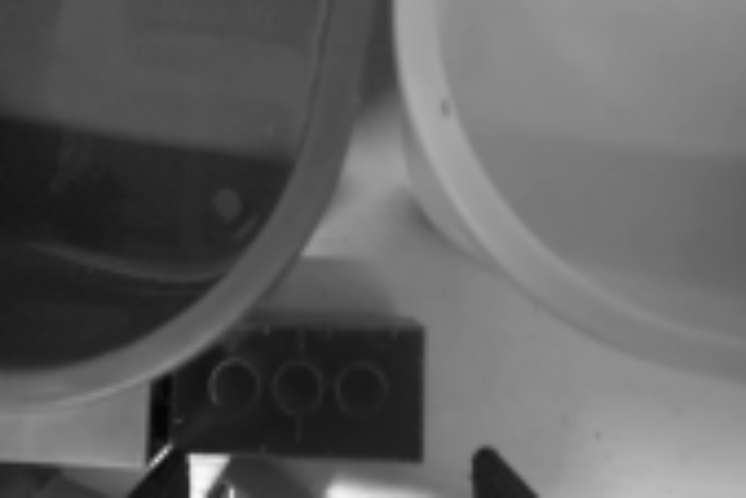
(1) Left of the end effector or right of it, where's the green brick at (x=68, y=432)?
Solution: left
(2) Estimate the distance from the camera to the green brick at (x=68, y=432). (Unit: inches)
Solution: around 3 in
